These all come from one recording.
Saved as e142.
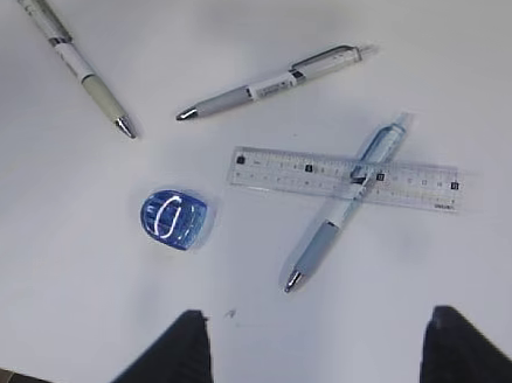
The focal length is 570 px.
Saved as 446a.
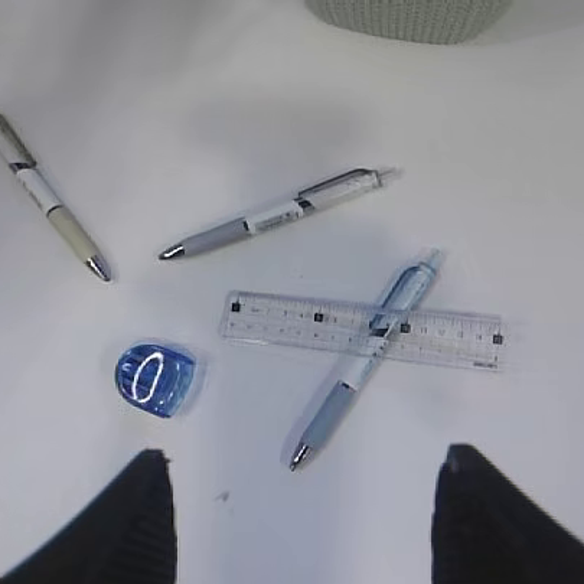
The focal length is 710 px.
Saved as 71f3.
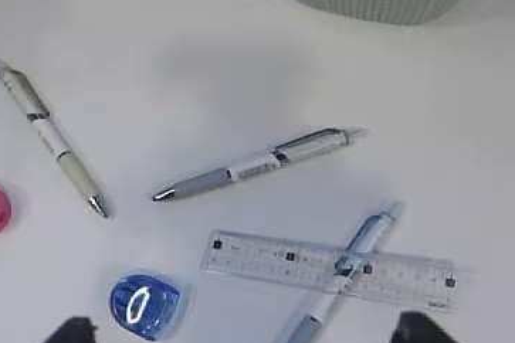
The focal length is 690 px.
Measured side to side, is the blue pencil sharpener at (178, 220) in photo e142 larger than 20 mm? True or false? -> true
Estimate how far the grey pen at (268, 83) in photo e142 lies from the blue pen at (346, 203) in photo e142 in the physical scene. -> approx. 102 mm
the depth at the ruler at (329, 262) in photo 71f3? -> approx. 447 mm
